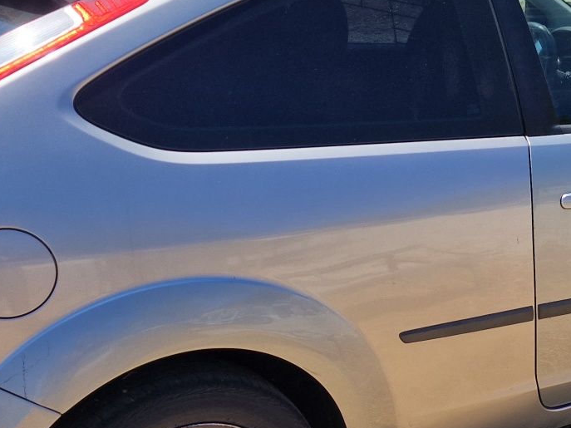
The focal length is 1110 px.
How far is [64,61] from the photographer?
95.8 inches

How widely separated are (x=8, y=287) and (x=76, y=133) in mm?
340

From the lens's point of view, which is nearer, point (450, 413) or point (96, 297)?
point (96, 297)

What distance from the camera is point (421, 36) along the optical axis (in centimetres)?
275

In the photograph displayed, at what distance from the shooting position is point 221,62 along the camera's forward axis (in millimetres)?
2561

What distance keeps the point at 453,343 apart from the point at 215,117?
2.65ft

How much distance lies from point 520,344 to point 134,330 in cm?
102

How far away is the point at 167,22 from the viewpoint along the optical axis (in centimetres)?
252

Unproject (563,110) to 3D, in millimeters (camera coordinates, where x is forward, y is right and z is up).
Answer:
(2843, 728, 273)

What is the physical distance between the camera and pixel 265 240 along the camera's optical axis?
2.48m

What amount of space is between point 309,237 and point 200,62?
457 millimetres

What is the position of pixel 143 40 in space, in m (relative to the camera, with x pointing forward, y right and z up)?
(2.49, -0.30, 0.37)

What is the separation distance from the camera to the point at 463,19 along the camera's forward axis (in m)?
2.80

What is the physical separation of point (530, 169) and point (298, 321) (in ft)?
2.30

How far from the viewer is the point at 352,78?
2.67 metres

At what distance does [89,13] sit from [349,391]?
1039 millimetres

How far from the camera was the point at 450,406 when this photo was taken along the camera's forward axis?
2.83 meters

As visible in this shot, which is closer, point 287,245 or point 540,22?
point 287,245

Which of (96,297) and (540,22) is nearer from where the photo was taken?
(96,297)

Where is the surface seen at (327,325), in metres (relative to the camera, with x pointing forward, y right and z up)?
(2.56, 0.10, -0.26)

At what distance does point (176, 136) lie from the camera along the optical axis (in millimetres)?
2478
